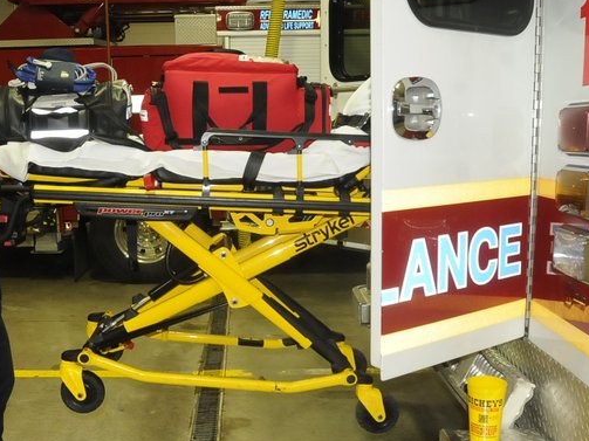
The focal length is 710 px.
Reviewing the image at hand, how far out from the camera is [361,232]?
469cm

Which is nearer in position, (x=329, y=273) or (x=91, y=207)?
(x=91, y=207)

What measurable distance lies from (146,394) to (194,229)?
1.28 metres

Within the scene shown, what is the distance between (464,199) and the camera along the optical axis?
7.07 feet

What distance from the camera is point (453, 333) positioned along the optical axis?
222 centimetres

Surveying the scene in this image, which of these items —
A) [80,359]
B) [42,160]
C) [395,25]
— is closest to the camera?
[395,25]

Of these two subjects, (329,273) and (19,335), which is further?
(329,273)

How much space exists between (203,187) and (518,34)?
1224 mm

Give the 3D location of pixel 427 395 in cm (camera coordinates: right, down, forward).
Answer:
(75, 99, 405)

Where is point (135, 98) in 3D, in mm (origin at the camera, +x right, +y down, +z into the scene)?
(-1447, -1106, 6378)

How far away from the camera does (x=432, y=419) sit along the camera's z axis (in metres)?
3.74

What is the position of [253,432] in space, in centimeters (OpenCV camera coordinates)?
(-21, 106, 351)

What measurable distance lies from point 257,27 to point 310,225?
3.93 metres

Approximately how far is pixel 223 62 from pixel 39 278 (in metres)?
4.91

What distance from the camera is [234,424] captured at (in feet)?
11.8

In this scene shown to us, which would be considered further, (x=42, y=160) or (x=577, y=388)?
(x=42, y=160)

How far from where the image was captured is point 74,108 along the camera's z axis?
2.78 meters

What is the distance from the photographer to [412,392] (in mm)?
4098

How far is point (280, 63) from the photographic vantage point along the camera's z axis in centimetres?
298

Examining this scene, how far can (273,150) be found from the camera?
2997mm

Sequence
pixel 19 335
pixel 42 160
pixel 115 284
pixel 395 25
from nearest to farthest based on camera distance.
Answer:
pixel 395 25, pixel 42 160, pixel 19 335, pixel 115 284

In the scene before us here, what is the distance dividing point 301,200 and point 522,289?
0.85 m

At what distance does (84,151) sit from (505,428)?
1819 mm
